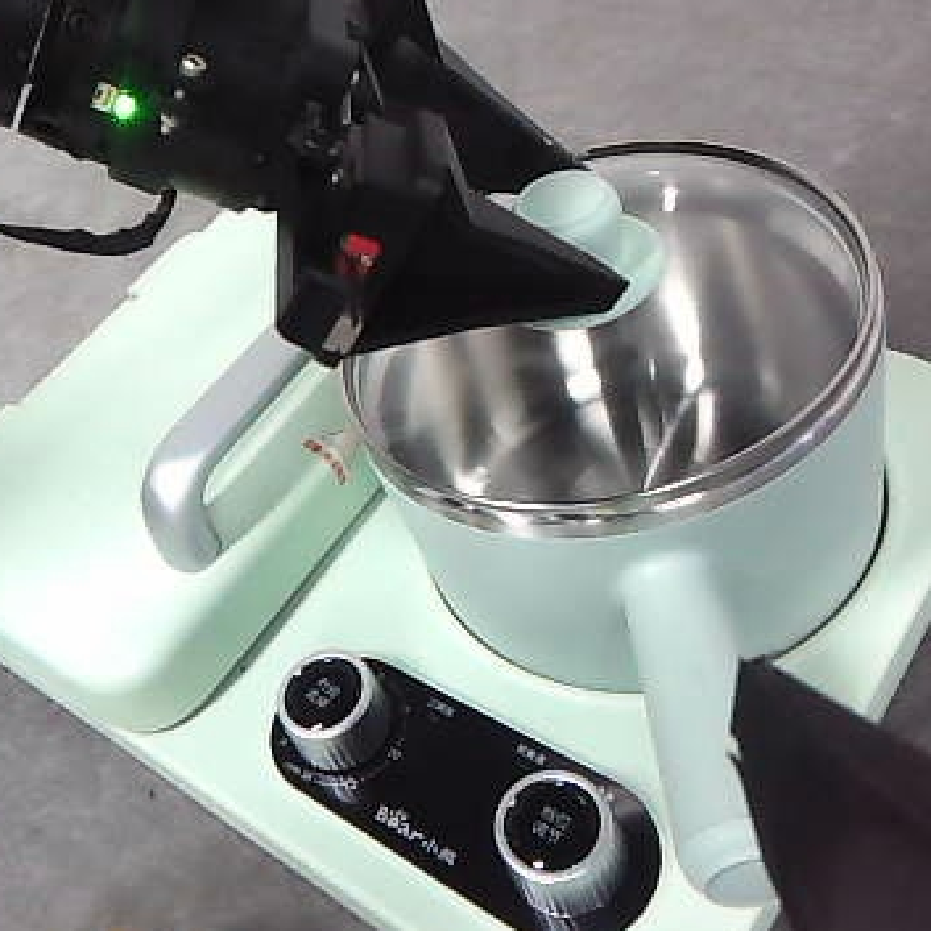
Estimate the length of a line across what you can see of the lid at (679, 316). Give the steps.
Physical span ≈ 14.6 cm
Endpoints: (452, 516), (821, 193)
Span in pixels = sqrt((821 - 452)^2 + (516 - 193)^2) = 490 px
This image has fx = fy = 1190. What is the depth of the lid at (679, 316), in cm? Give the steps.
Distance = focal length * physical span / span in pixels = 1190 * 14.6 / 490 = 35.5 cm
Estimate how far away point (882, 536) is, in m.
0.370
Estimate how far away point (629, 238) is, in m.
0.327
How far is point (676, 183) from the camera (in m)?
0.373
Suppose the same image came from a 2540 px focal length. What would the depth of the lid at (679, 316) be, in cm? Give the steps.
Distance = focal length * physical span / span in pixels = 2540 * 14.6 / 490 = 75.7 cm
